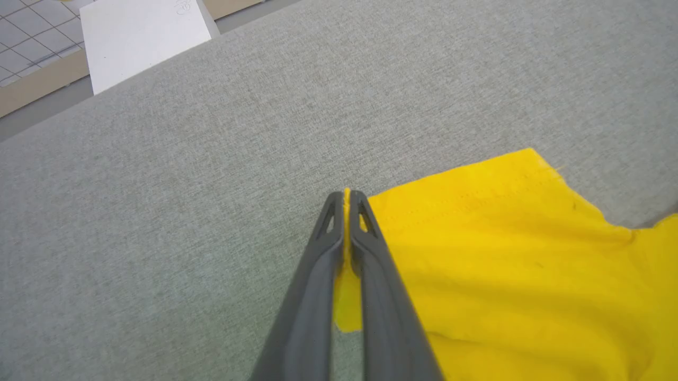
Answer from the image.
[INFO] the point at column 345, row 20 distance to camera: 160 mm
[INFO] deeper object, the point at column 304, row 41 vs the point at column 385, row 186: the point at column 304, row 41
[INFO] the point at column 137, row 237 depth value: 124 mm
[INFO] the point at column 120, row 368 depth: 108 mm
